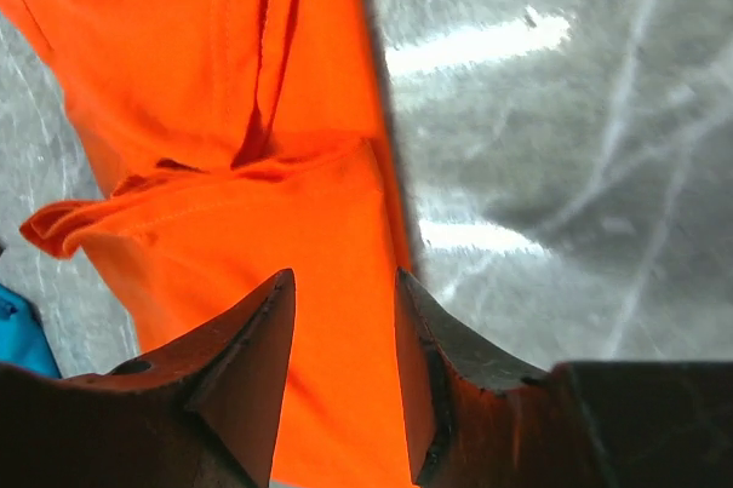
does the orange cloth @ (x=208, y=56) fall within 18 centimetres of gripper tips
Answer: yes
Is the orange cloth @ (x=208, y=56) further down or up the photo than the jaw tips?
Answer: up
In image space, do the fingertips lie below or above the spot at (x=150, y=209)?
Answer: below
